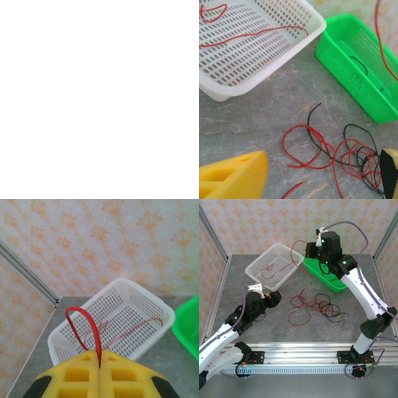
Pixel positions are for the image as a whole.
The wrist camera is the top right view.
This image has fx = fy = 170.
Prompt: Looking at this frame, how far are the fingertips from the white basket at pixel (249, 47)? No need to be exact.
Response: 37 cm

